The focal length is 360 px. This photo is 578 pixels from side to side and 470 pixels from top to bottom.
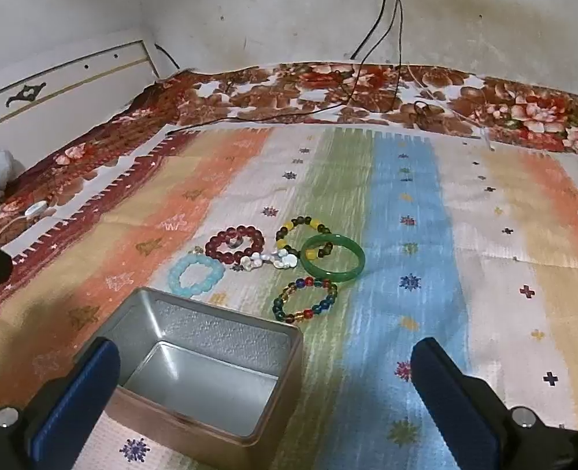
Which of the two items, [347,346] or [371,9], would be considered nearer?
[347,346]

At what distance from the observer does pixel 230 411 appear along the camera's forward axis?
0.813ft

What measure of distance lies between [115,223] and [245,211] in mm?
204

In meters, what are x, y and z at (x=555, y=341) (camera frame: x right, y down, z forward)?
(0.265, 0.102, 0.265)

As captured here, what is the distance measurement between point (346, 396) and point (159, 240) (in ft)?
1.035

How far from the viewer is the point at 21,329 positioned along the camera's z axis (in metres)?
0.306

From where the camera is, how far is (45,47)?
2.630 ft

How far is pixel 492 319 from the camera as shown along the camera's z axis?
30.0cm

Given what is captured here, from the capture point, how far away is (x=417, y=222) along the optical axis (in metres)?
0.449

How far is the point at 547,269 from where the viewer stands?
350 mm

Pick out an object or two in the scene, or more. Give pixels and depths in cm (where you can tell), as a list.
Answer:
- dark red bead bracelet [235, 246]
- striped cloth [528, 273]: 34.8 cm
- green bangle [332, 256]

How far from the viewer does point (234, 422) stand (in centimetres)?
23.9

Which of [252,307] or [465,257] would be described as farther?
[465,257]

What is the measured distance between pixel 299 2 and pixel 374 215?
3.045ft

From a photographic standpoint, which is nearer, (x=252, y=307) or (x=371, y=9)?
(x=252, y=307)

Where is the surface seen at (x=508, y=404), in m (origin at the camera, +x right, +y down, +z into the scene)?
(0.178, 0.133, 0.219)

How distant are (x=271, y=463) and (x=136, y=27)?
4.803ft

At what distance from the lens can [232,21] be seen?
1108 millimetres
